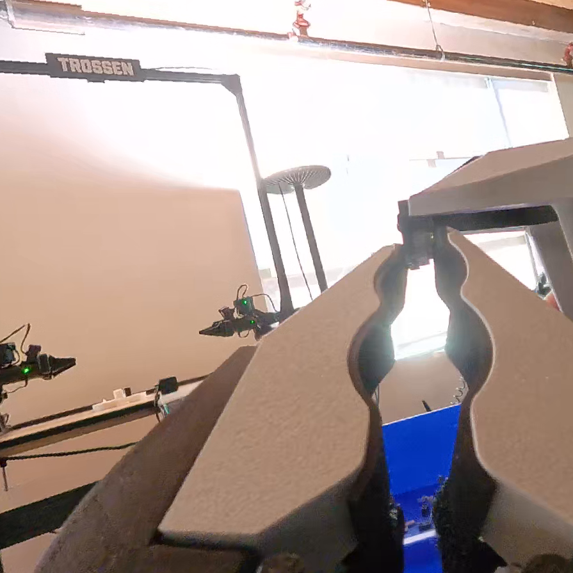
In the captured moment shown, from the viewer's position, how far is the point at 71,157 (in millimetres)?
2805

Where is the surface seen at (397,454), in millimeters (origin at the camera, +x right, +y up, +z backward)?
(166, -243, -725)

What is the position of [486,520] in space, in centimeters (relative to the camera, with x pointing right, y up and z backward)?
(2.8, -3.2, -6.6)

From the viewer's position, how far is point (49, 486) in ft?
7.903

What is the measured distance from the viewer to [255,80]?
10.809 ft

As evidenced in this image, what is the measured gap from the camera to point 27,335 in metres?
2.602

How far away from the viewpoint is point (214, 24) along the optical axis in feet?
10.527

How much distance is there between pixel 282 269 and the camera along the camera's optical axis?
1877 mm

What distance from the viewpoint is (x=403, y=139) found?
3.630m

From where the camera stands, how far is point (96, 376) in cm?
264.6

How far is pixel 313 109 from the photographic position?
3.409 meters
